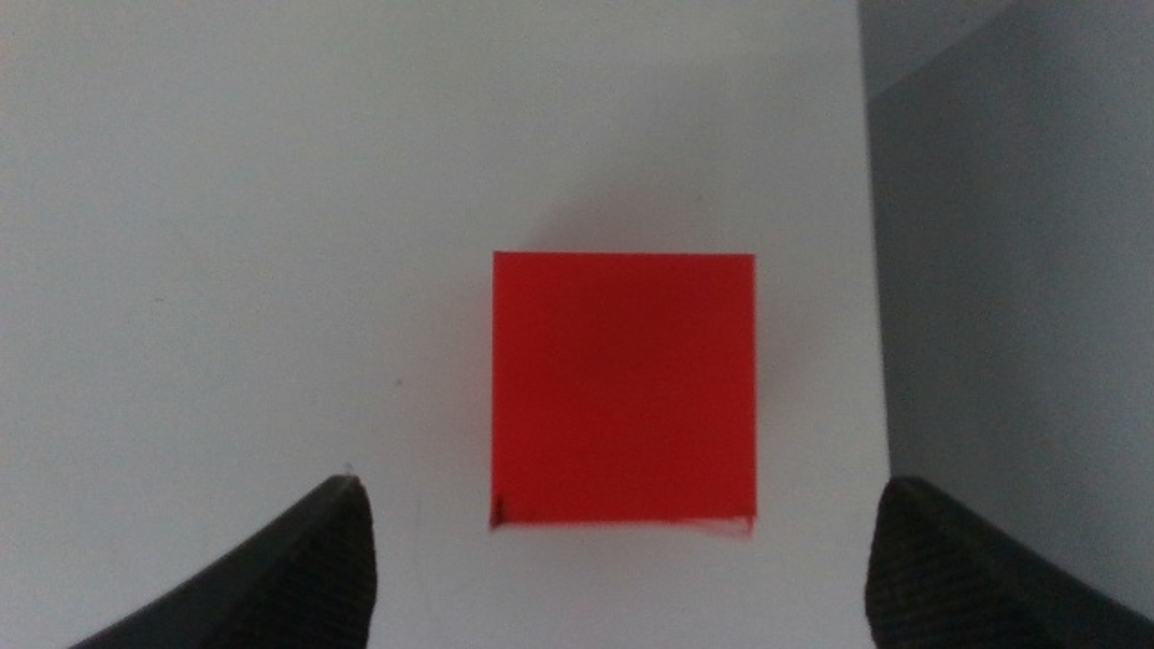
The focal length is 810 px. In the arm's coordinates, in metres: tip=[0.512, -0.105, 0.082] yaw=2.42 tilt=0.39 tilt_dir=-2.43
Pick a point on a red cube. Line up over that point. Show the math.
Red cube: pixel (626, 386)
Spot straight below the gripper: (601, 495)
Offset right in the image ≈ 0.004 m
Offset up in the image ≈ 0.021 m
Image right, in the arm's axes = (cos(yaw), sin(yaw)) = (cos(2.42), sin(2.42)) = (-0.751, 0.661)
Image up, in the arm's axes = (-sin(yaw), cos(yaw)) = (-0.661, -0.751)
Move = offset right * image right + offset up * image up = 0.004 * (-0.751, 0.661) + 0.021 * (-0.661, -0.751) = (-0.017, -0.013) m
Target = tip + move = (0.512, -0.105) + (-0.017, -0.013) = (0.495, -0.118) m
Distance to move = sqrt((-0.017)^2 + (-0.013)^2) = 0.021 m
Lined up already (within 0.02 m)? 0.021 >= 0.02, so no
